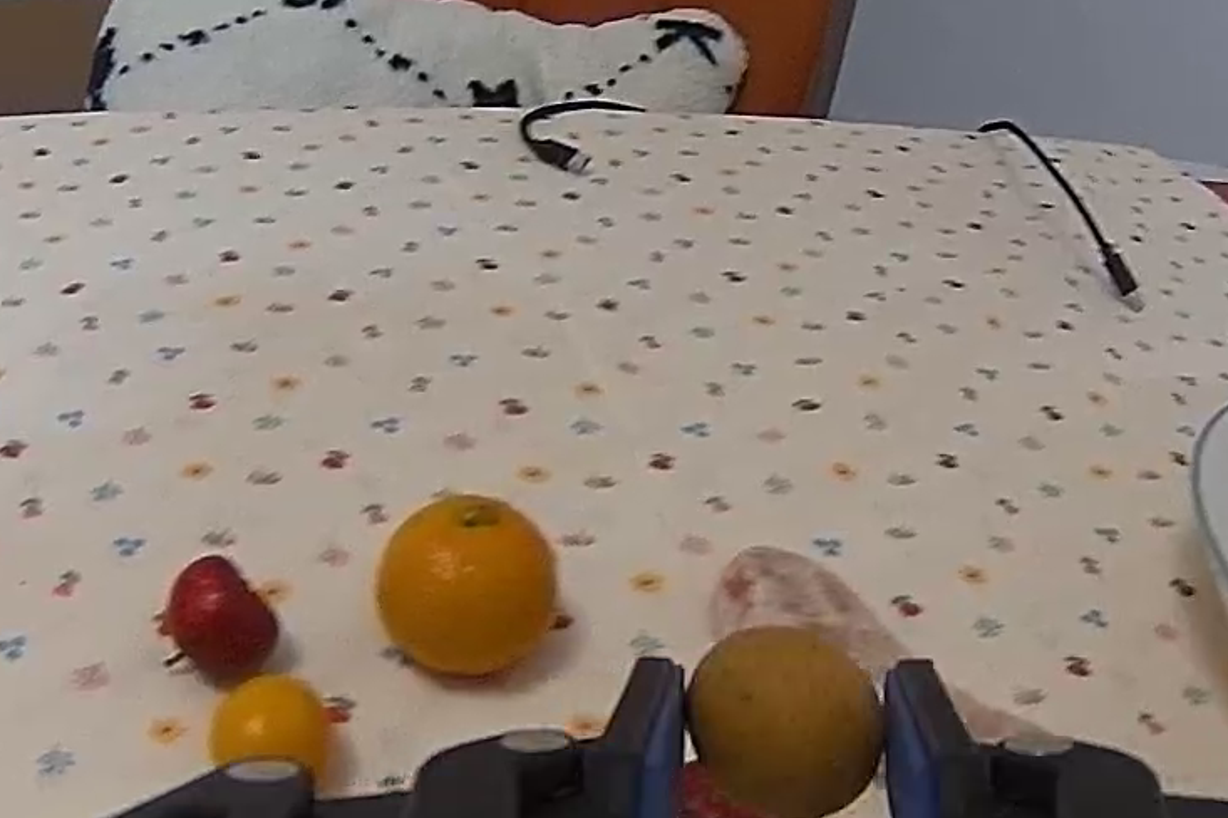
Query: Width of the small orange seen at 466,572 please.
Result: Approx. 3.8 centimetres
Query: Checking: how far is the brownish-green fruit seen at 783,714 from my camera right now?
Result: Approx. 14.6 centimetres
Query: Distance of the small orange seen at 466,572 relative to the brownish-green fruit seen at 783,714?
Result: Approx. 12.0 centimetres
